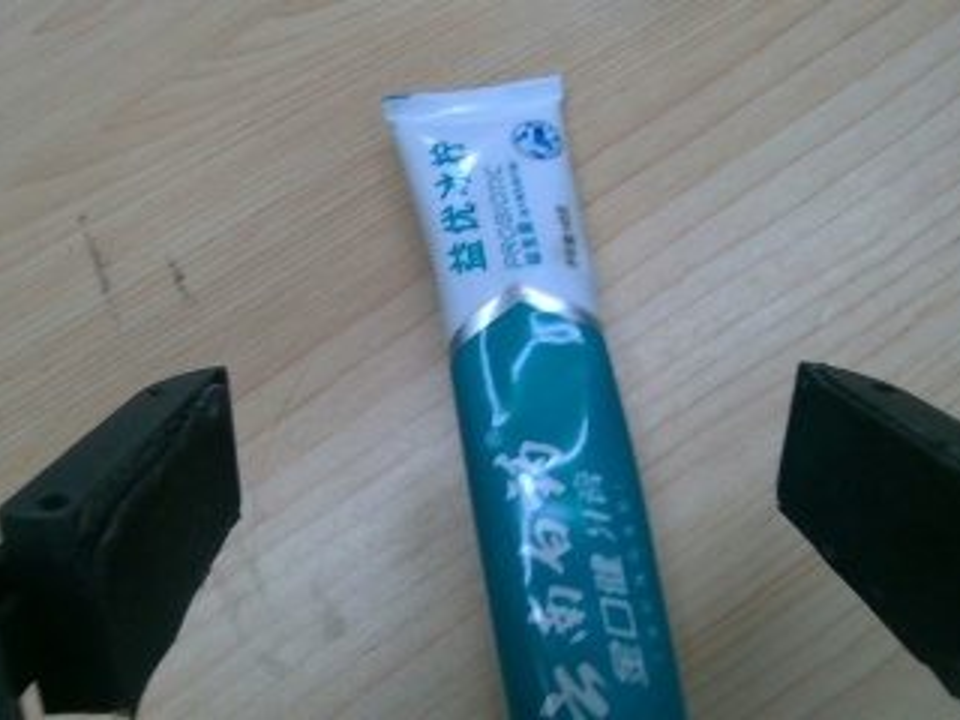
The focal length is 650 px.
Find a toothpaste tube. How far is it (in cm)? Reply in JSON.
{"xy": [553, 475], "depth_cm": 12.3}
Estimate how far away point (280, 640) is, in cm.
14.8
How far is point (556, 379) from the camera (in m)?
0.130
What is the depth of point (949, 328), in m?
0.138
